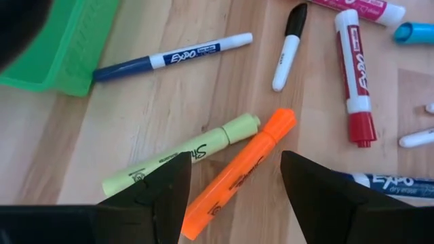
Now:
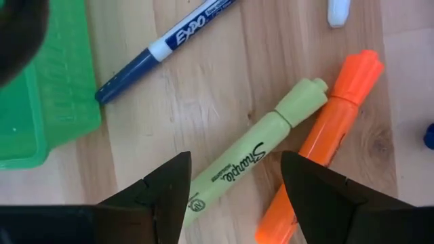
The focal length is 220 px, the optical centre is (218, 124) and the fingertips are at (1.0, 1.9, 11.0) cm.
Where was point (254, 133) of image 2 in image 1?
[202, 139]
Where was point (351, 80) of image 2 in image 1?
[275, 124]
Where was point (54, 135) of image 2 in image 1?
[59, 78]
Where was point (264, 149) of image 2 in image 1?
[206, 150]
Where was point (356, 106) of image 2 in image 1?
[274, 141]
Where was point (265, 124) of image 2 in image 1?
[212, 134]
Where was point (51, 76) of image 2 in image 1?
[76, 42]
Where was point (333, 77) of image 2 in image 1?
[266, 120]
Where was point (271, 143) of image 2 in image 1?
[212, 148]
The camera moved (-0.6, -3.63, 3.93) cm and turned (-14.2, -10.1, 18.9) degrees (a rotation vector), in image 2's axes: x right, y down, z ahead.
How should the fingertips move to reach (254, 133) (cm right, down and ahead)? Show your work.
Same point in image 1: (202, 139)
Lens distortion: small
Corrected for the turn = (202, 139) rotated by (14.2, 10.1, -18.9) degrees = (237, 83)
Parallax in y = 83 − 133 = -50 px
Pixels from centre = 83 − 124 = -41 px
Depth = (focal length × move down − pixels from centre × move ahead) / parallax = (220 × (-3.63) − (-41) × 3.93) / (-50) = (-798.6 − (-161.13)) / (-50) = -637.47 / (-50) = 12.7 cm
Right of the camera = (x − centre x) × depth / focal length = (254 − 218) × 12.7 / 220 = 2.1 cm
Down from the camera = (y − centre y) × depth / focal length = (133 − 124) × 12.7 / 220 = 0.5 cm
From the fingertips = (right, down, depth) − fingertips = (2.1, 0.5, 12.7) − (1.0, 1.9, 11.0) = (1.1, -1.4, 1.7) cm
Is that point where the fingertips would close? no
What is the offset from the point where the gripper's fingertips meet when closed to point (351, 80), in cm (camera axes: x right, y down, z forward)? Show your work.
Same point in image 1: (275, 124)
Lens distortion: small
Corrected for the turn = (275, 124) rotated by (14.2, 10.1, -18.9) degrees = (309, 40)
Parallax in x = 309 − 351 = -42 px
Pixels from centre = 309 − 218 = 91 px
Depth = (focal length × move right − pixels from centre × move ahead) / parallax = (220 × (-0.6) − 91 × 3.93) / (-42) = (-132 − 357.63) / (-42) = -489.63 / (-42) = 11.7 cm
Right of the camera = (x − centre x) × depth / focal length = (351 − 218) × 11.7 / 220 = 7.1 cm
Down from the camera = (y − centre y) × depth / focal length = (80 − 124) × 11.7 / 220 = -2.3 cm
From the fingertips = (right, down, depth) − fingertips = (7.1, -2.3, 11.7) − (1.0, 1.9, 11.0) = (6.1, -4.2, 0.7) cm
Is that point where the fingertips would close? no
